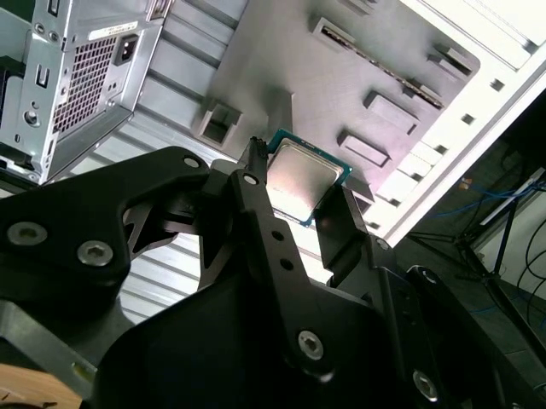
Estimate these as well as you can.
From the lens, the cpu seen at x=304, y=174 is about 15.6 centimeters away.
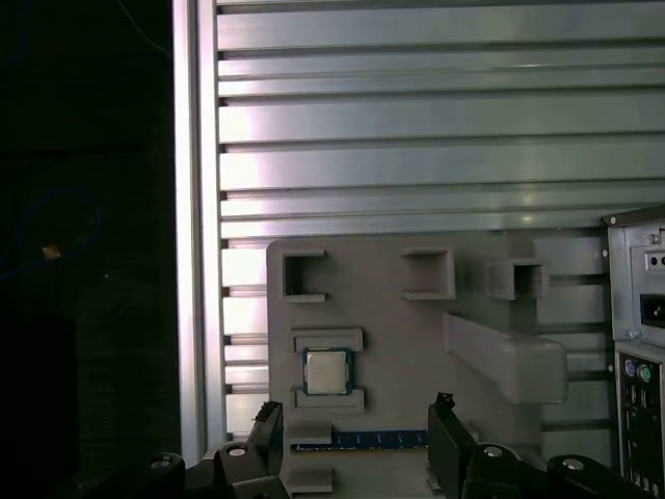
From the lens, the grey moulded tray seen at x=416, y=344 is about 33.2 centimeters away.
